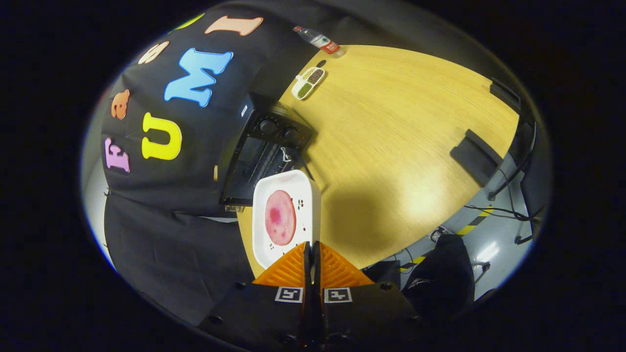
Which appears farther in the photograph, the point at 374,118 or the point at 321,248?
the point at 374,118

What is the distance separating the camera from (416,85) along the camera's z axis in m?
0.207

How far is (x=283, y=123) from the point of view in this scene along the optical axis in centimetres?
32.2

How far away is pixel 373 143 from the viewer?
0.889 feet

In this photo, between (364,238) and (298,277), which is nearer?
(298,277)

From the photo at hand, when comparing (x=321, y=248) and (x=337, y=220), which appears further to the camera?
(x=337, y=220)

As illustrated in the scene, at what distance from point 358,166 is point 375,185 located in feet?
0.176

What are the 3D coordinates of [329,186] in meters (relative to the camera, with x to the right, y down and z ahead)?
(0.026, 0.018, 0.333)

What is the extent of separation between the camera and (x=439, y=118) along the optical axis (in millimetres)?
180

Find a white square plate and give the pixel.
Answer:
[274,244]

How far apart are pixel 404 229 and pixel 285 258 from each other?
0.621 ft

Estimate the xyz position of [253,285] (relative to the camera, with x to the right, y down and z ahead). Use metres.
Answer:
(-0.035, 0.067, 0.061)

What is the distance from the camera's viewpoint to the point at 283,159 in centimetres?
40.7

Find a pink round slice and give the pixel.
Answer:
(280, 217)

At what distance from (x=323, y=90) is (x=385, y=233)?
0.462m

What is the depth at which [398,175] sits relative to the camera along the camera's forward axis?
0.753 ft

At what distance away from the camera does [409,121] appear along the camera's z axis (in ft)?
0.729

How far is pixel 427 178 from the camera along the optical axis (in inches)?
7.60

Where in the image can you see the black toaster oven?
[264, 156]

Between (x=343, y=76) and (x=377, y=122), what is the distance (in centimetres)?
23.3
